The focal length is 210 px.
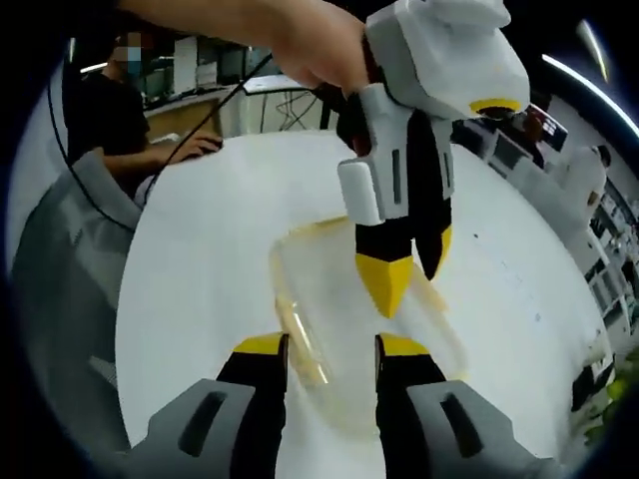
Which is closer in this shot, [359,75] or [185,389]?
[359,75]

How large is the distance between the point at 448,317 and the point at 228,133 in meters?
2.032

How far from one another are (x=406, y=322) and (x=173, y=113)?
5.944 feet

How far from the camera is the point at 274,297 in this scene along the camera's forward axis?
21.4 centimetres

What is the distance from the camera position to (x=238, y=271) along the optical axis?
0.227 m

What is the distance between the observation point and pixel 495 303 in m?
0.234

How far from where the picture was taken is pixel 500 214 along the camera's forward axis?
419 mm

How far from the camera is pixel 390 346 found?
3.56 inches

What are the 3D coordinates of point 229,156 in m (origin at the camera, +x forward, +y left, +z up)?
(0.419, 0.227, 0.200)

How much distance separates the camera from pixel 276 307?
0.206 m

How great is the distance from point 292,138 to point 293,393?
554 millimetres

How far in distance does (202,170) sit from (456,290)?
0.507 meters

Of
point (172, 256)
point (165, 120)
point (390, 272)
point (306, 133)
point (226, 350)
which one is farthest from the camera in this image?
point (165, 120)

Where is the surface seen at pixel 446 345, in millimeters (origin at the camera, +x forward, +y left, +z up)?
(192, -134, -116)

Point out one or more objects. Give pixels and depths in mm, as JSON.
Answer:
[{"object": "container", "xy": [349, 328], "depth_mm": 201}]

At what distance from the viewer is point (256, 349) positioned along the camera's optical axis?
0.283 feet

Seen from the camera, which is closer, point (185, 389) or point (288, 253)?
point (185, 389)

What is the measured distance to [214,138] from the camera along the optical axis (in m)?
0.417
